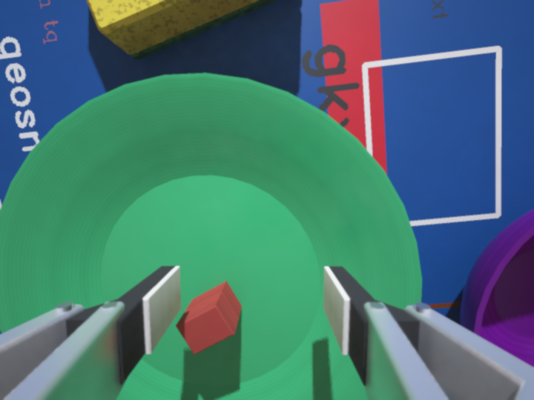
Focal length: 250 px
am I lined up on the block near (210, 318) to within 0.05 m
(Y/N)
Y
Relative to the TCP, is the surface at (195, 276) off to the right? (Y/N)
N
Q: lateral offset of the plate near (216, 218) from the end effector's fingertips.
0.025 m left
